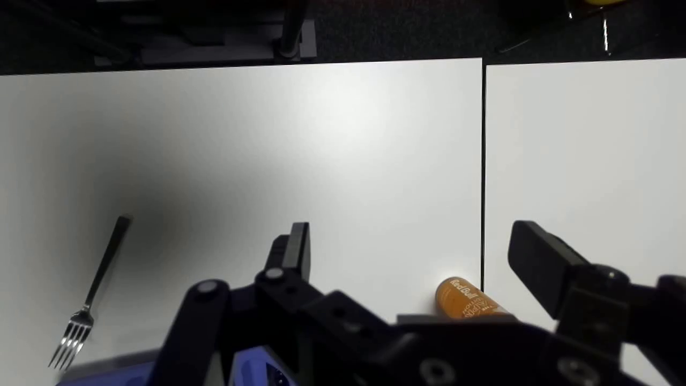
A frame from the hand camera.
range to the spot at pixel (383,97):
48 centimetres
closest between the spot at pixel (611,298) and the spot at pixel (531,238):
The spot at pixel (611,298)
range to the spot at pixel (40,271):
44 centimetres
real distance the spot at pixel (531,238) to the spot at pixel (553,45):
166 centimetres
closer to camera (the spot at pixel (449,177) vs the spot at pixel (553,45)):
The spot at pixel (449,177)
distance from camera to the spot at pixel (423,143):
50 centimetres
spatial distance the spot at pixel (383,97) to the spot at pixel (423,143):
8 centimetres
